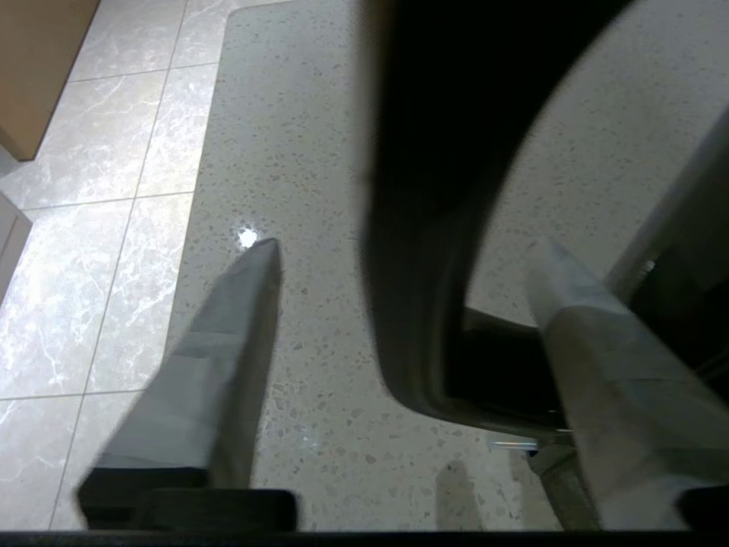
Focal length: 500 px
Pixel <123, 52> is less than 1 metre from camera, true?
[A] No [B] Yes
A
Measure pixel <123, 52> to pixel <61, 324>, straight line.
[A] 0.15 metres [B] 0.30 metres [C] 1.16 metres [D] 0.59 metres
C
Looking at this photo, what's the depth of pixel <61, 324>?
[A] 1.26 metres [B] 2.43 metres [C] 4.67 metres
A
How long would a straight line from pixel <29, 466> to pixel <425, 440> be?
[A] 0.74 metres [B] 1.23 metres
B
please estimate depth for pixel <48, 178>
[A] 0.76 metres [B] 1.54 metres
B
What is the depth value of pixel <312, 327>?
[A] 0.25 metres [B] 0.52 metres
A
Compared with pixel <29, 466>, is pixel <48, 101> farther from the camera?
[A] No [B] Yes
B
